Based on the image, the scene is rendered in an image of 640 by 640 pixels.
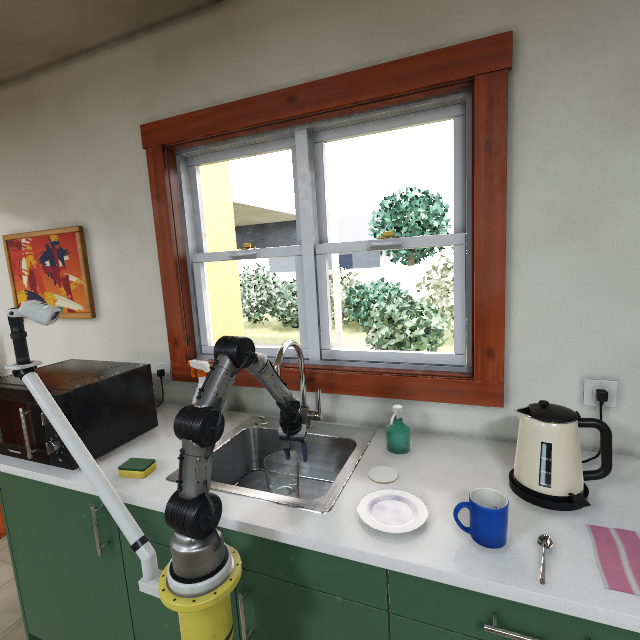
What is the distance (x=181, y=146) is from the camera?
1.61 m

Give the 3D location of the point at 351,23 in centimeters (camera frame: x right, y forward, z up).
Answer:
(10.3, 126.2, 96.7)

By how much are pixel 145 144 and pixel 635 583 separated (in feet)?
6.61

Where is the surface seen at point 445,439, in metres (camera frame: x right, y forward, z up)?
(0.430, 1.327, -0.410)

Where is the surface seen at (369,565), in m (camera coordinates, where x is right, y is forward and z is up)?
(0.113, 0.887, -0.563)

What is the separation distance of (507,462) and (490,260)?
61.4 centimetres

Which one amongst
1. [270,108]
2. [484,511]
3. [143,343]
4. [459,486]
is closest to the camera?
[484,511]

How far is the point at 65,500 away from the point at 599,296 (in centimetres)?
180.2

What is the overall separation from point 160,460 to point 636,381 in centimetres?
149.1

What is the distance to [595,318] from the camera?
113.6 centimetres

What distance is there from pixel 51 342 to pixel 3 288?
45.4 centimetres

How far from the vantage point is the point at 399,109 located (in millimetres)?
1297

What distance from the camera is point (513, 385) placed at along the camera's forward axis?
125.0 cm

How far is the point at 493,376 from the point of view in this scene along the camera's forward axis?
125.1cm

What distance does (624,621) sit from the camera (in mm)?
665

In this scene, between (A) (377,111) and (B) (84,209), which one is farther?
(B) (84,209)

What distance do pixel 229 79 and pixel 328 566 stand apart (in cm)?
162.8

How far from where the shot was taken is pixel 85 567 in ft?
4.31

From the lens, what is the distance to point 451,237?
1.31 m

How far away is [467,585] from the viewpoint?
0.76 meters

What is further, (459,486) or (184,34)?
(184,34)

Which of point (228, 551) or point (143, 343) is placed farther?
point (143, 343)

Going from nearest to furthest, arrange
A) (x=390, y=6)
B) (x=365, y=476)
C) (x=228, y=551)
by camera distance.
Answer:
(x=228, y=551) < (x=365, y=476) < (x=390, y=6)
